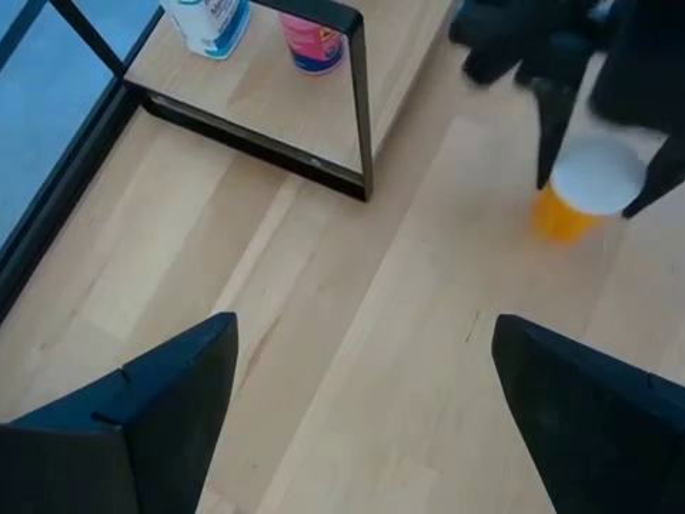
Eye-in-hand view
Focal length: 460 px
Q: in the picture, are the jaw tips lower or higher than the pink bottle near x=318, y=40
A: Lower
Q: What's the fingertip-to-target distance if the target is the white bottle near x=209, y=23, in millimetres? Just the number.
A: 271
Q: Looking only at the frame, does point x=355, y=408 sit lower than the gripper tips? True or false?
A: True
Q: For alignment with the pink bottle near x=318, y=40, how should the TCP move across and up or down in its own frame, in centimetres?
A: 1.3 left / 8.6 up
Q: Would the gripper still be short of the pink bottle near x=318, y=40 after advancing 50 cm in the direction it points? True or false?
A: False
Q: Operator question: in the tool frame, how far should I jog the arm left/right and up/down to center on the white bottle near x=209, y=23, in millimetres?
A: 85 left / 99 up
